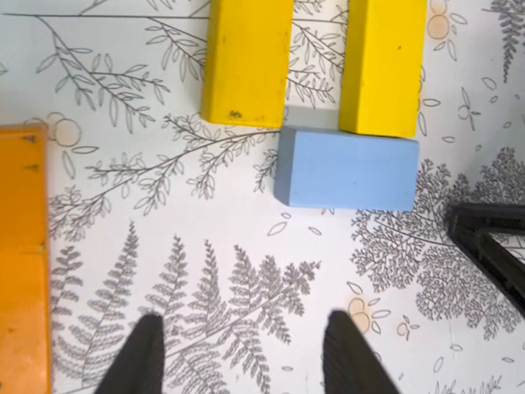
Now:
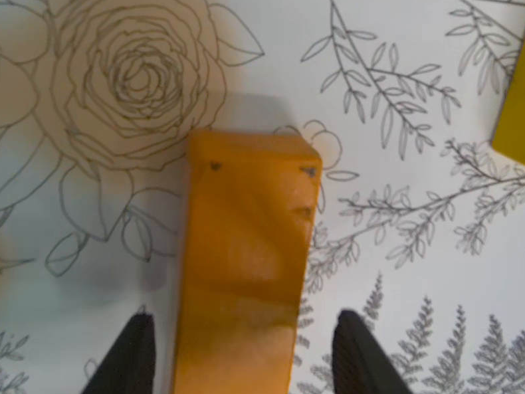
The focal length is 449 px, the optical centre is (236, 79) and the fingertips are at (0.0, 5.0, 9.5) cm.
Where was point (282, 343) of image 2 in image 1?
[34, 270]
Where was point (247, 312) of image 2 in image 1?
[0, 249]
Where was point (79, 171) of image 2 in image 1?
out of view
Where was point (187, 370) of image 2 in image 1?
out of view
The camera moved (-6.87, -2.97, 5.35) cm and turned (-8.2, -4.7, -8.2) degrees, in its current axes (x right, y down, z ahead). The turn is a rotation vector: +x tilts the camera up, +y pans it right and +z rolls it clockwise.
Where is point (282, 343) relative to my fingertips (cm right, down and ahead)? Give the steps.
In image 1: (34, 270)
Lens distortion: small
With the camera's turn undone = (34, 270) rotated by (8.2, 4.7, 8.2) degrees = (66, 168)
Shift in x = 66 - 282 = -216 px
Pixels from centre = 66 - 236 = -170 px
Depth = (focal length * move right - pixels from centre * move ahead) / shift = (449 * (-6.87) - (-170) * 5.35) / (-216) = (-3084.63 - (-909.5)) / (-216) = -2175.13 / (-216) = 10.1 cm
Right of the camera ≈ 1.0 cm
Down from the camera ≈ 5.6 cm
From the fingertips = (right, down, depth) - fingertips = (1.0, 5.6, 10.1) - (0.0, 5.0, 9.5) = (1.0, 0.6, 0.6) cm
Between the fingers? yes
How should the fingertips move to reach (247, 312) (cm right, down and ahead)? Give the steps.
In image 1: (0, 249)
Lens distortion: small
With the camera's turn undone = (0, 249) rotated by (8.2, 4.7, 8.2) degrees = (37, 144)
Shift in x = 37 - 247 = -210 px
Pixels from centre = 37 - 236 = -199 px
Depth = (focal length * move right - pixels from centre * move ahead) / shift = (449 * (-6.87) - (-199) * 5.35) / (-210) = (-3084.63 - (-1064.65)) / (-210) = -2019.98 / (-210) = 9.6 cm
Right of the camera ≈ 0.2 cm
Down from the camera ≈ 4.7 cm
From the fingertips = (right, down, depth) - fingertips = (0.2, 4.7, 9.6) - (0.0, 5.0, 9.5) = (0.2, -0.3, 0.1) cm
Between the fingers? yes
